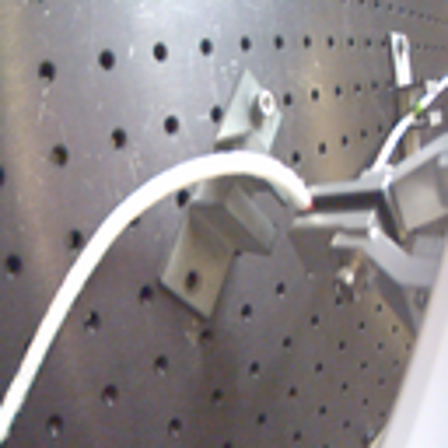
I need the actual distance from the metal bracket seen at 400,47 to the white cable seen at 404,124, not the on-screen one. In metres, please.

0.059 m.

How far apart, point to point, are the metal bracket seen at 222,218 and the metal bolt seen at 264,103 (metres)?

0.056 m.

